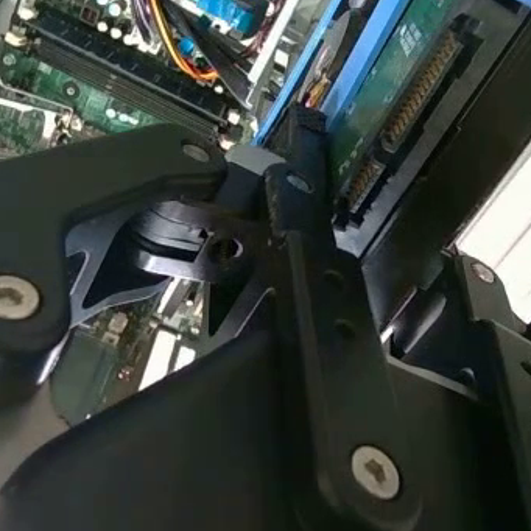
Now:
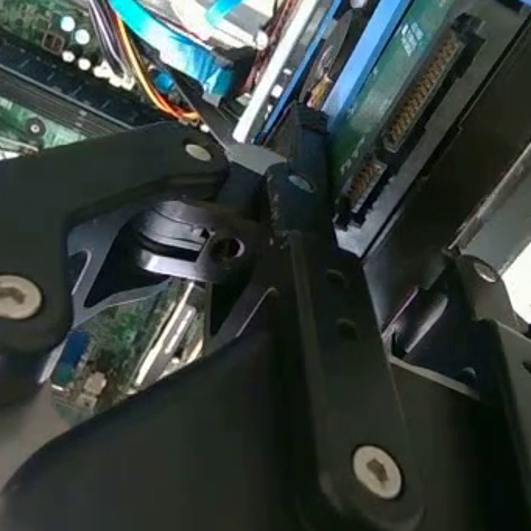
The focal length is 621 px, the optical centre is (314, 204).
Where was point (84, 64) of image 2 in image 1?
[116, 33]
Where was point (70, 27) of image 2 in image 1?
[105, 1]
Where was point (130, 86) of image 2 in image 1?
[155, 51]
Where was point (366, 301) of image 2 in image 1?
on the gripper
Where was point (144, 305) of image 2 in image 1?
hidden
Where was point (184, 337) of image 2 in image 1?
hidden
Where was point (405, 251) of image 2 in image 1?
moved
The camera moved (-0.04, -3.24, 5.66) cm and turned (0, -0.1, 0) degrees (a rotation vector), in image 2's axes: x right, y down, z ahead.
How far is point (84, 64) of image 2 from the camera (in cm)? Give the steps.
Match in image 1: (116, 33)
Lens distortion: small
With the camera's turn undone = (116, 33) rotated by (0, 0.1, 0) degrees = (117, 33)
Disparity in x = 117 - 84 = 33 px
Pixels from centre = 117 - 314 = -197 px
Depth = (focal length * move right - pixels from centre * move ahead) / disparity = (621 * (-0.04) - (-197) * 5.66) / 33 = (-24.84 - (-1115.02)) / 33 = 1090.18 / 33 = 33.0 cm
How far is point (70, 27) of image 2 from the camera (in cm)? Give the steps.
Match in image 1: (105, 1)
Lens distortion: small
With the camera's turn undone = (105, 1) rotated by (0, 0.1, 0) degrees = (106, 1)
Disparity in x = 106 - 70 = 36 px
Pixels from centre = 106 - 314 = -208 px
Depth = (focal length * move right - pixels from centre * move ahead) / disparity = (621 * (-0.04) - (-208) * 5.66) / 36 = (-24.84 - (-1177.28)) / 36 = 1152.44 / 36 = 32.0 cm
